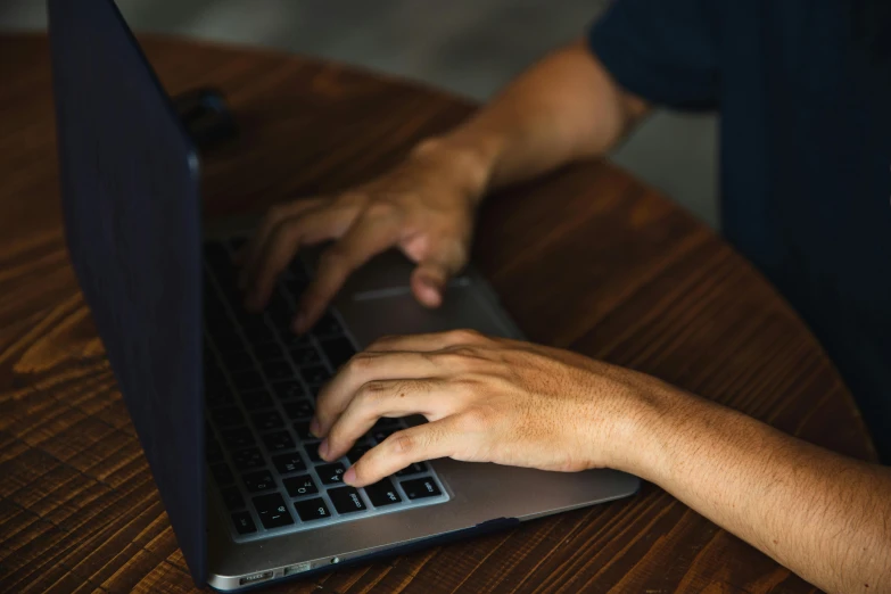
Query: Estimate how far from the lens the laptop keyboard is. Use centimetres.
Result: 87.4 centimeters
